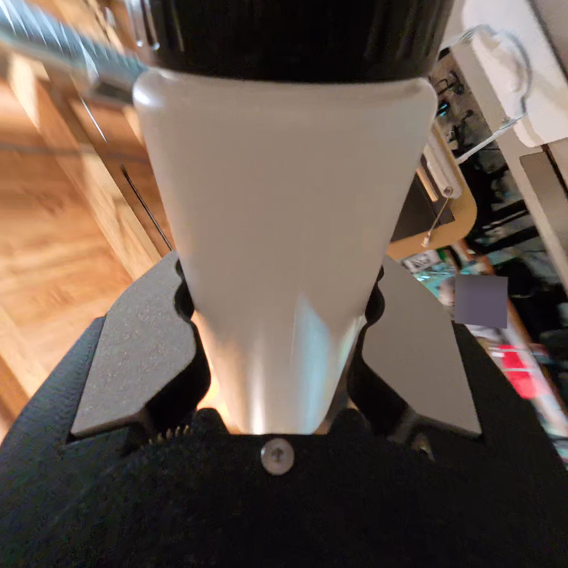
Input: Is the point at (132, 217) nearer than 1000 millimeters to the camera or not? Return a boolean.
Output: false
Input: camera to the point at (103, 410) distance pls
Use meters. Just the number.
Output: 0.063
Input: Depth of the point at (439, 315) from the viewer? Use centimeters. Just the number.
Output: 8.7
